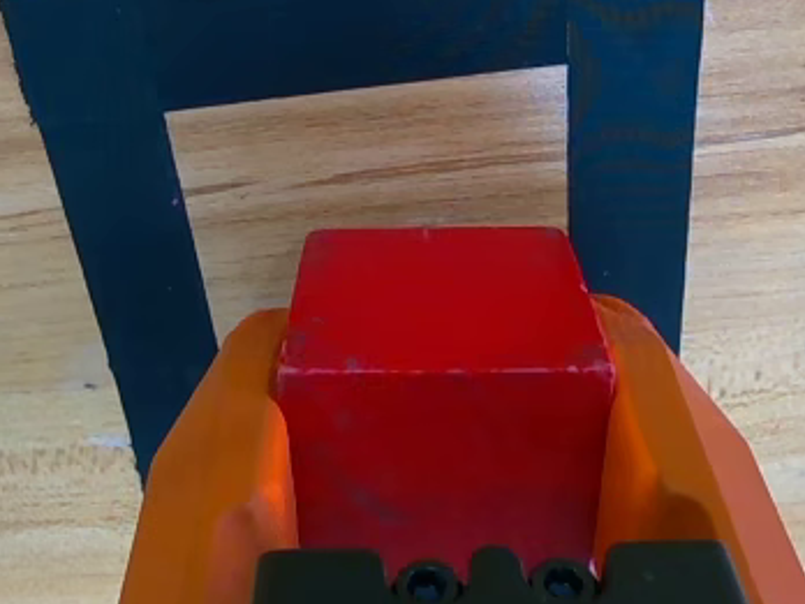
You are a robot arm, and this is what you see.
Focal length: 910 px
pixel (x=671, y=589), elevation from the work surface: 3 inches
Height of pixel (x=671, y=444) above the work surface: 2 inches
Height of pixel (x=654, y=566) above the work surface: 3 inches
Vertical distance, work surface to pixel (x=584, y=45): 0 inches
